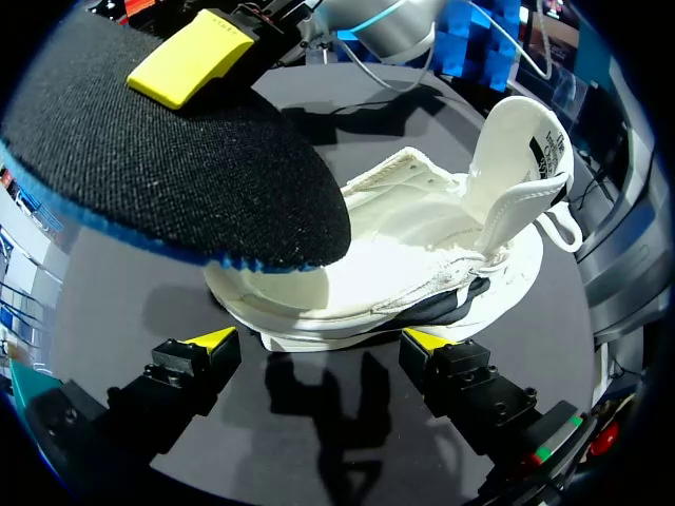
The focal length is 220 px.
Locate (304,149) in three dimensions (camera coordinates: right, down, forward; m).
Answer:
(-0.010, -0.043, 0.086)

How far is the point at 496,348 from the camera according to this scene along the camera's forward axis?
154 millimetres

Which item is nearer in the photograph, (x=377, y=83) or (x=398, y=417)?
(x=398, y=417)

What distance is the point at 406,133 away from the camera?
31.7 cm

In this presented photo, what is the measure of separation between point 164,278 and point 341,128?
0.339 metres

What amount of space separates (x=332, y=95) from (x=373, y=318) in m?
0.489

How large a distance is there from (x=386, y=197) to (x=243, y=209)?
0.325 feet

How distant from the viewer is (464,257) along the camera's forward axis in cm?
8.2

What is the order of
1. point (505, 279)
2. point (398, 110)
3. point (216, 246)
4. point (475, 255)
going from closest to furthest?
1. point (216, 246)
2. point (475, 255)
3. point (505, 279)
4. point (398, 110)

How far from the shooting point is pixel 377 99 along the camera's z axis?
1.284 feet

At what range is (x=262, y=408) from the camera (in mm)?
145

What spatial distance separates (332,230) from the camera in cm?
8.0

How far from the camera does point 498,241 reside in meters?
0.082

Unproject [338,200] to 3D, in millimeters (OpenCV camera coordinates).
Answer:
(4, -22, 94)

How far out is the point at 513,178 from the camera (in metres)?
0.080

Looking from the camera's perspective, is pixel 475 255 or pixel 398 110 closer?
pixel 475 255

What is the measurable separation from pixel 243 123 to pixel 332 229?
0.161 ft

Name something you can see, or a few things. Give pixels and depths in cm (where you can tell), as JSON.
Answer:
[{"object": "insole", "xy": [178, 179], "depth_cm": 3.8}, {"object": "sneaker", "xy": [422, 264]}]
